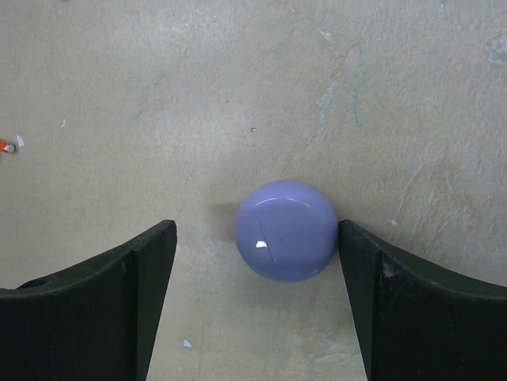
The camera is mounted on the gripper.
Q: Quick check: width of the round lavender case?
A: Around 4.8 centimeters across.
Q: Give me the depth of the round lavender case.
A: The camera is 14.3 centimeters from the round lavender case.
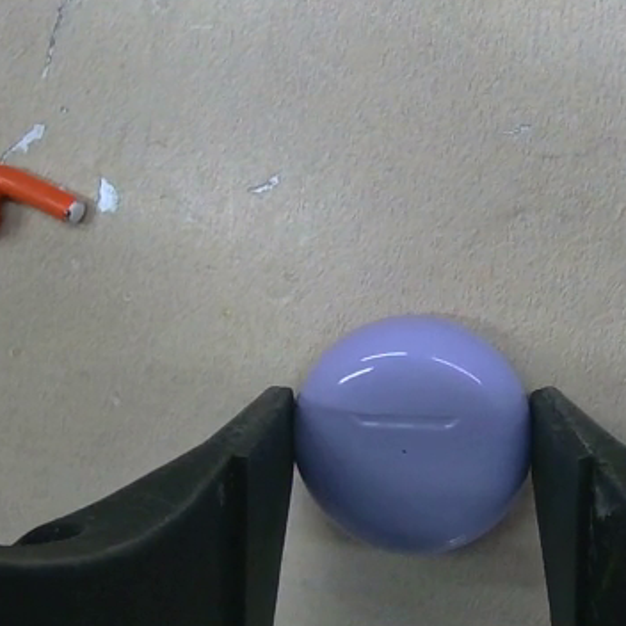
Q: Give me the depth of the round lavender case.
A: The camera is 13.3 centimeters from the round lavender case.
